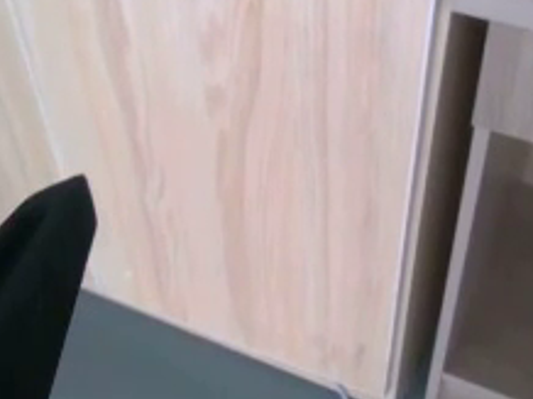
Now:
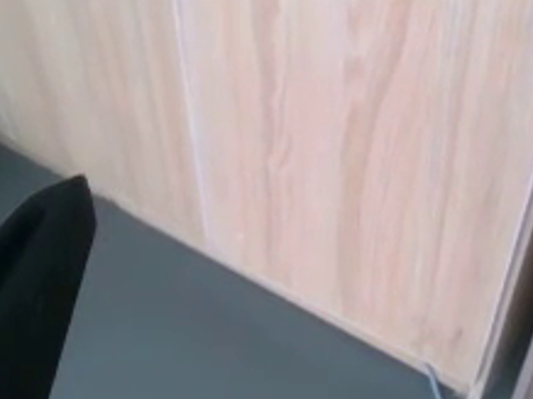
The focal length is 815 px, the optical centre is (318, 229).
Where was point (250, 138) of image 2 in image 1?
[122, 175]
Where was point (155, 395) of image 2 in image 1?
out of view
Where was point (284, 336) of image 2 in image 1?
[188, 370]
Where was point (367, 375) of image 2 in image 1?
out of view
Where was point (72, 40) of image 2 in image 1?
out of view
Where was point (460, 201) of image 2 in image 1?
[342, 221]
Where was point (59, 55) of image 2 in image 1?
out of view
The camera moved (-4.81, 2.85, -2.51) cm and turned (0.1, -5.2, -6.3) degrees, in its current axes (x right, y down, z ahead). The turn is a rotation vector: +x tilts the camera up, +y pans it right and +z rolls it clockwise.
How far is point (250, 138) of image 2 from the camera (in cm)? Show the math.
Same point in image 1: (122, 175)
Lens distortion: small
Corrected for the turn = (122, 175) rotated by (-0.1, 5.2, 6.3) degrees = (206, 161)
Shift in x = 206 - 250 = -44 px
Pixels from centre = 206 - 318 = -112 px
Depth = (focal length * move right - pixels from centre * move ahead) / shift = (815 * (-4.81) - (-112) * (-2.51)) / (-44) = (-3920.15 - 281.12) / (-44) = -4201.27 / (-44) = 95.5 cm
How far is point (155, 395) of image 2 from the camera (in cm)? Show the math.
Same point in image 1: out of view, so can't triangulate
Depth by eye ≈ 110.7 cm
